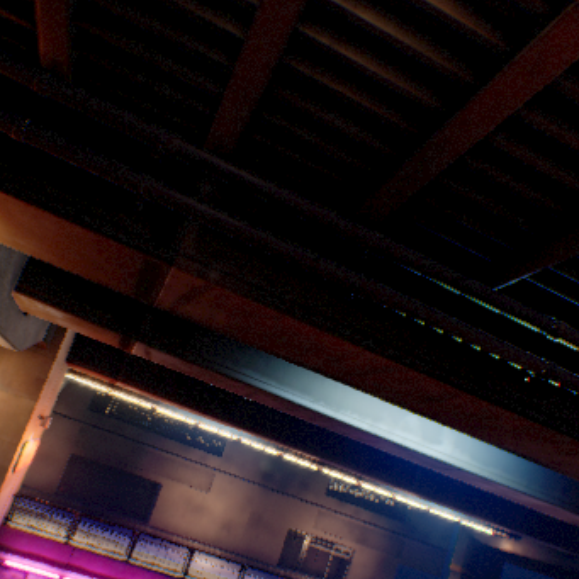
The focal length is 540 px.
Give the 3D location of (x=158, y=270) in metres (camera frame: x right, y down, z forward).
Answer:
(-1.50, -0.17, 6.18)

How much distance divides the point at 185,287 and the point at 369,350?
2285 mm

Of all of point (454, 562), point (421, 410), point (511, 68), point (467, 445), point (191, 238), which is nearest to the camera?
point (511, 68)

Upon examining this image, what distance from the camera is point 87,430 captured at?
3965 centimetres

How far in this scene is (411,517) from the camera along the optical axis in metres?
46.7

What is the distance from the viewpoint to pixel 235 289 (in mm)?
6047

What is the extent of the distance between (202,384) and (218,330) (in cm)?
1488

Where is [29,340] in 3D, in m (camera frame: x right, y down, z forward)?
(-6.75, 1.37, 13.52)

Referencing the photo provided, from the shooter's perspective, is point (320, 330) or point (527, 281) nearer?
point (320, 330)

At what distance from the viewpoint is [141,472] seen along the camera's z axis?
39.9m

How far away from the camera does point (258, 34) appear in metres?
4.63

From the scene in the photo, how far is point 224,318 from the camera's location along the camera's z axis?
23.4 ft

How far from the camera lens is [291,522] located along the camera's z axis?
42968 mm

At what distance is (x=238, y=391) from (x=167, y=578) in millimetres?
12633

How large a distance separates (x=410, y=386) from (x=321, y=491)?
133 feet

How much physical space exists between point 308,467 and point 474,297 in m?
40.8

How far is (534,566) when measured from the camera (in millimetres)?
31401

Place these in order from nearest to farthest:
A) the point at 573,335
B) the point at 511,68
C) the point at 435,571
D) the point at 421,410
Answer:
the point at 511,68
the point at 573,335
the point at 421,410
the point at 435,571

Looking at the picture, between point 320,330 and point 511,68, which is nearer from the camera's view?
point 511,68

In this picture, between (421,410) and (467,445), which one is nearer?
(421,410)

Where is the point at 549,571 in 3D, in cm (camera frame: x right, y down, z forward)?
(1495, 1640, 3038)

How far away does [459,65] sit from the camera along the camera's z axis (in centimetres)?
482

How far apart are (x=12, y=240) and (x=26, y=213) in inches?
54.4
